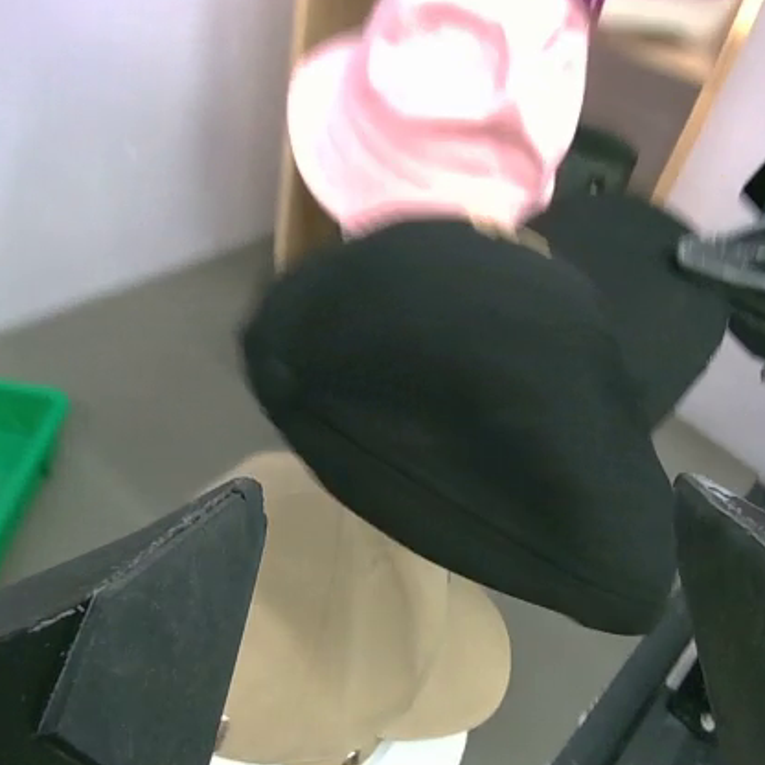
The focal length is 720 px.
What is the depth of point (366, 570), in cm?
39.0
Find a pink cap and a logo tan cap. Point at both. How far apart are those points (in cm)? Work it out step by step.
Pink cap: pixel (440, 109), depth: about 44.0 cm
Logo tan cap: pixel (370, 646), depth: about 38.3 cm
Offset in the image plane: about 31.2 cm
Depth offset = 44.0 - 38.3 = 5.7 cm
Total distance = sqrt(offset in the image plane^2 + depth offset^2) = sqrt(31.2^2 + 5.7^2) = 31.7 cm
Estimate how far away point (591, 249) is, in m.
0.325
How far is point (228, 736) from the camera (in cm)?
35.4
